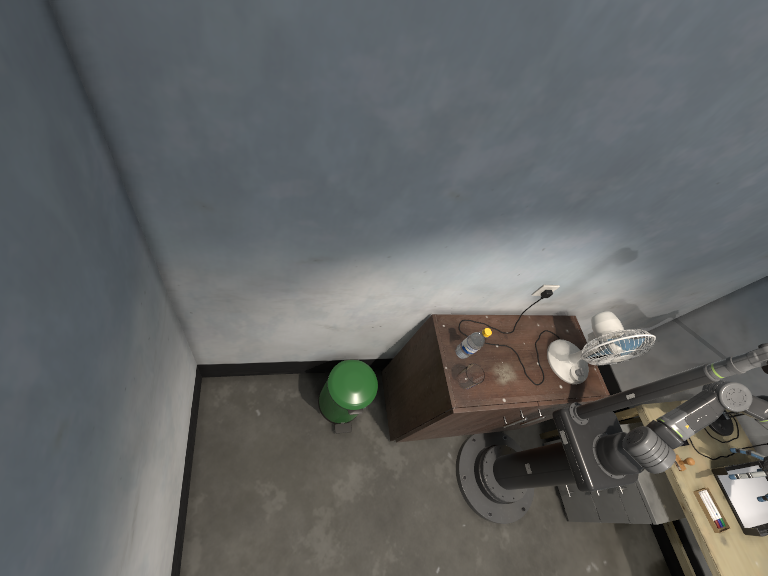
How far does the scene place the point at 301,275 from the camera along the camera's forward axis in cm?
120.9

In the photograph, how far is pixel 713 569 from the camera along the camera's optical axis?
56.00 inches

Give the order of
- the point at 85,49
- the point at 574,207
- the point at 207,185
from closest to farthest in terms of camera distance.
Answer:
the point at 85,49 < the point at 207,185 < the point at 574,207

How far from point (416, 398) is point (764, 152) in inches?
57.12

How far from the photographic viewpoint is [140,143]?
0.720 meters

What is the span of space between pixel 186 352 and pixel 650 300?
2.198 meters

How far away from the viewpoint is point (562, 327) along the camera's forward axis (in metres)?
1.774

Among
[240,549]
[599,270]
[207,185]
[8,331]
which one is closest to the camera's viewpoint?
[8,331]

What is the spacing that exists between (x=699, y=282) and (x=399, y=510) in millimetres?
1843

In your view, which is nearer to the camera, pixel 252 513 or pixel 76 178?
pixel 76 178

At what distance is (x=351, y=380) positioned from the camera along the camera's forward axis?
5.780 ft

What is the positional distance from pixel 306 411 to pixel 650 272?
1788mm

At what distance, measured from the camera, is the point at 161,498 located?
3.931 feet

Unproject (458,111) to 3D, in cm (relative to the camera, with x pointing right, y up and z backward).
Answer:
(15.4, 36.5, -75.3)

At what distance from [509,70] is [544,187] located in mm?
386

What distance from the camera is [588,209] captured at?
1104 mm

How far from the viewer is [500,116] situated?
777 millimetres

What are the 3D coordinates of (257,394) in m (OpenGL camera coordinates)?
(-0.686, -0.578, -1.975)

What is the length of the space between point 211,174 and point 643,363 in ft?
8.626

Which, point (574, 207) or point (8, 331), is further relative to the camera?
point (574, 207)

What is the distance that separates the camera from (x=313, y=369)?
2067 millimetres

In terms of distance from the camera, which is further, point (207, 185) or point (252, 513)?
point (252, 513)

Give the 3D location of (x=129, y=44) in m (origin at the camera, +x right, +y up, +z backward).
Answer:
(-0.400, 0.382, -0.572)
